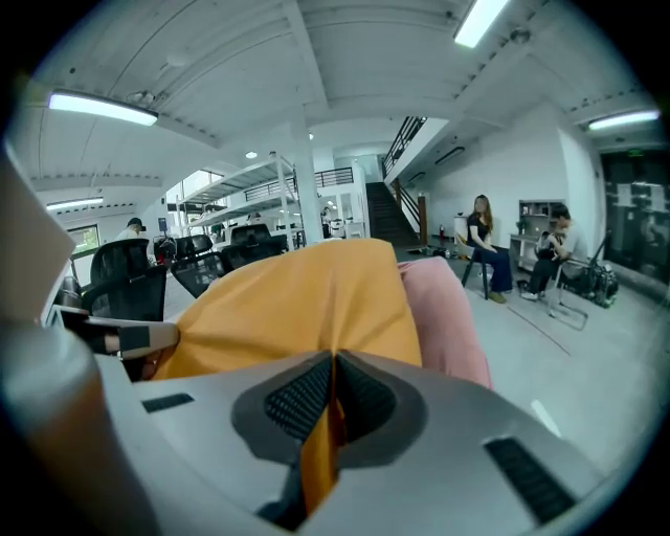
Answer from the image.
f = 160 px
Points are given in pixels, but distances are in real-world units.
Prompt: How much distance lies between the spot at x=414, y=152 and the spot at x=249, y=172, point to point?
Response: My estimate is 3.702m.

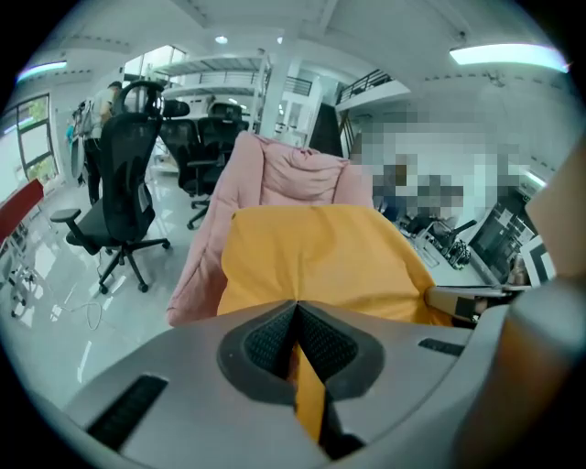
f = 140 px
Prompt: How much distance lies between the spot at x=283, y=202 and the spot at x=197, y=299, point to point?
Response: My estimate is 0.467m.

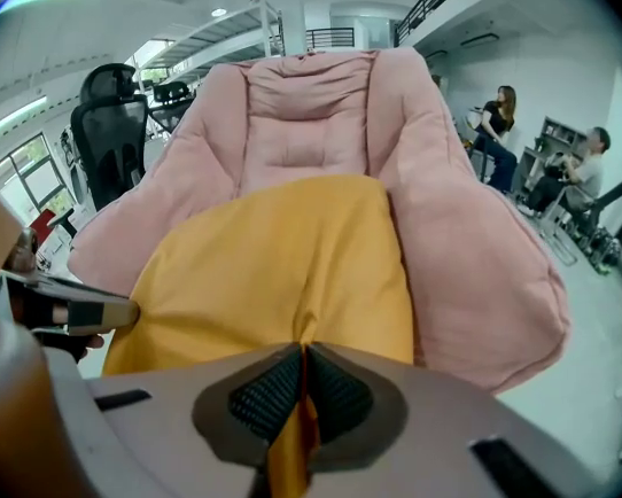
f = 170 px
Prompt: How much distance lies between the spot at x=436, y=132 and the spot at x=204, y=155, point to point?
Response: My estimate is 0.492m.

